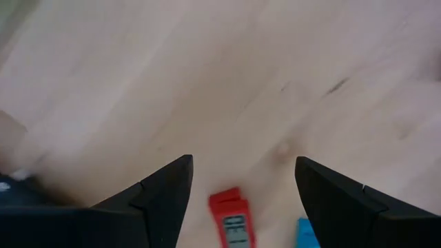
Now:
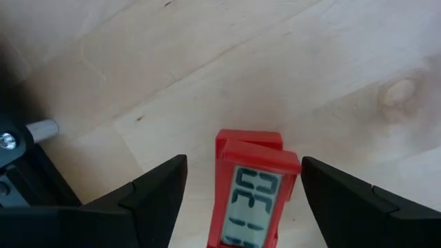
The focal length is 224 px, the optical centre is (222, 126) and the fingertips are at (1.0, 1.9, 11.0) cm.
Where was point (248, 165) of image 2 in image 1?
[227, 214]
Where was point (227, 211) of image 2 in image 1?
[226, 240]
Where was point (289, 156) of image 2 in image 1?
[244, 202]
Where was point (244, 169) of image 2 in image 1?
[226, 217]
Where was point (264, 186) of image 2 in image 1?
[237, 221]
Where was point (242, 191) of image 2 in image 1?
[229, 227]
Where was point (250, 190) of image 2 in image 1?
[232, 225]
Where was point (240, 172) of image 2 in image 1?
[224, 219]
